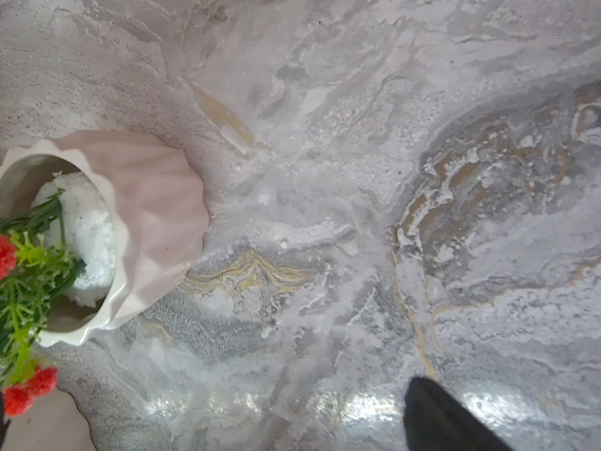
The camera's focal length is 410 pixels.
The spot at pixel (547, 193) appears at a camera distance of 20.6 centimetres.
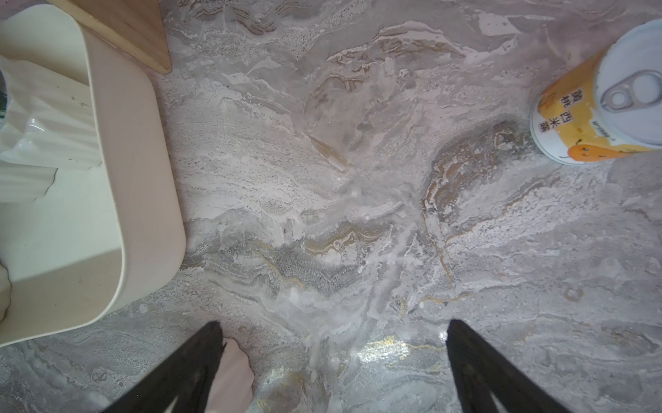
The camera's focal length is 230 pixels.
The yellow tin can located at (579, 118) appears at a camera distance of 16.3 centimetres.
